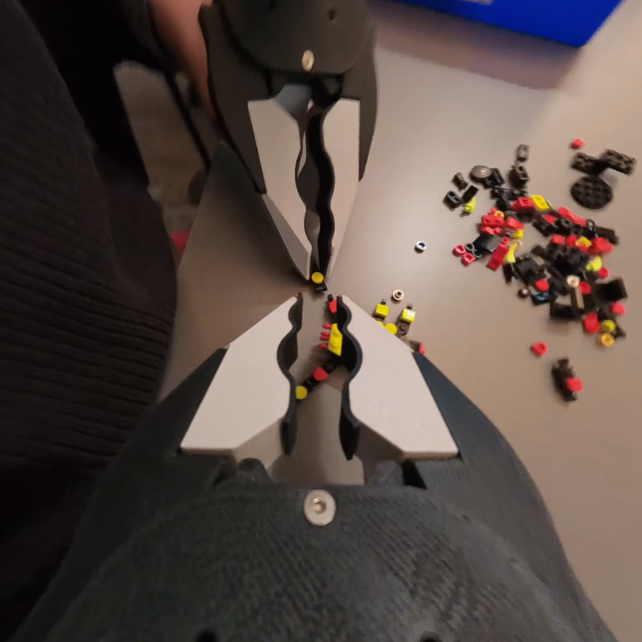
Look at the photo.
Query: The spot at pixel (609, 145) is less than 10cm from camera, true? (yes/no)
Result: no
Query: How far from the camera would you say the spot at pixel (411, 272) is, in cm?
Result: In camera coordinates, the spot at pixel (411, 272) has a depth of 20.5cm.
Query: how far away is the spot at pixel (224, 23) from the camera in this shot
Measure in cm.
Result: The distance from the camera to the spot at pixel (224, 23) is 11.5cm.
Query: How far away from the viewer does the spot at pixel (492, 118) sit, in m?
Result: The distance from the camera to the spot at pixel (492, 118) is 0.257m.
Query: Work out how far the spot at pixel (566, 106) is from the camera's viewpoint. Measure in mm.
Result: The camera is separated from the spot at pixel (566, 106) by 263mm.
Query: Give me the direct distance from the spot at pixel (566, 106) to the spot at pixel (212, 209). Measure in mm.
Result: A string stretched from the spot at pixel (566, 106) to the spot at pixel (212, 209) would measure 351mm.
